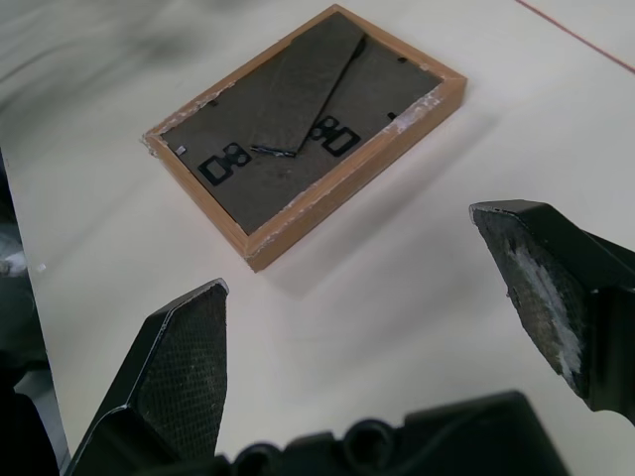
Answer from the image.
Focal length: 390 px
Which is nearer to the camera, would you say: point x=49, y=282 or point x=42, y=59? Reply in plain English. point x=49, y=282
Which object lies further away from the lens, point x=40, y=117 or point x=536, y=221? Reply in plain English. Point x=40, y=117.
I need the actual distance from point x=40, y=117 to point x=371, y=309, not the on-screen one. Reply in plain English. Looks like 12.1 in.
